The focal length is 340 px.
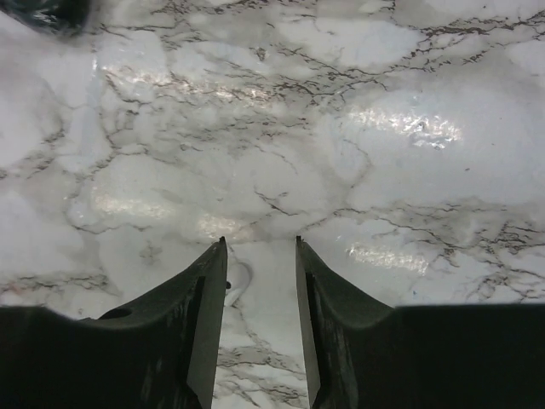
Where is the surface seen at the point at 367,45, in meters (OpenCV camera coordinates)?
(0.051, -0.088, 0.182)

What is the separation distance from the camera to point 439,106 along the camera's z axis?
184 millimetres

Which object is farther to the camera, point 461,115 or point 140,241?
point 140,241

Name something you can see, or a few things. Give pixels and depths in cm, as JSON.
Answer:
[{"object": "table", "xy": [358, 170], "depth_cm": 19.5}]

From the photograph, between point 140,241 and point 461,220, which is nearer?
point 461,220

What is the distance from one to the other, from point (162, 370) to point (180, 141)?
0.519 ft

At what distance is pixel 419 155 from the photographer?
0.625 feet

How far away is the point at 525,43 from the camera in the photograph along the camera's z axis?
174 mm

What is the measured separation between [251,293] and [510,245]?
16.0cm

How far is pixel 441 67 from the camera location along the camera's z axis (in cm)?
18.0

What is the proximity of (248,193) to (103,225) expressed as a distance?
9.9 centimetres

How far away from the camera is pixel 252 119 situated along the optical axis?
19.5cm

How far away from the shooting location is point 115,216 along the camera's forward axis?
21.5 cm

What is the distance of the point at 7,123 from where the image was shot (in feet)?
0.688

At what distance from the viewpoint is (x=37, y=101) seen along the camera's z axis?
0.205 m

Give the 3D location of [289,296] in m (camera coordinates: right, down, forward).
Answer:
(0.010, 0.058, 0.215)

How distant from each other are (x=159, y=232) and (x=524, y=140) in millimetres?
222
